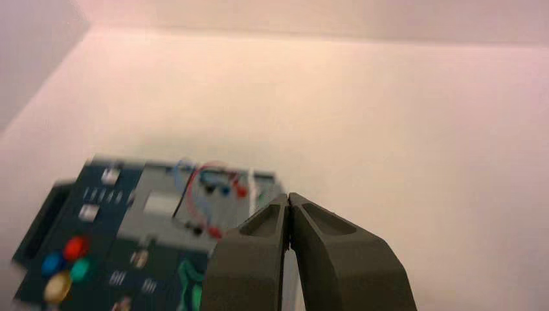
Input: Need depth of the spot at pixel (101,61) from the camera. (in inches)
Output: 28.1
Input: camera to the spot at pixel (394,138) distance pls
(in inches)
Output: 17.9
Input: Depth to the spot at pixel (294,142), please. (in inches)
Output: 19.2
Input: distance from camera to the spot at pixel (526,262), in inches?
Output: 13.4
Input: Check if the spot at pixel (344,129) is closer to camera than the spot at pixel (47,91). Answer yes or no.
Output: yes
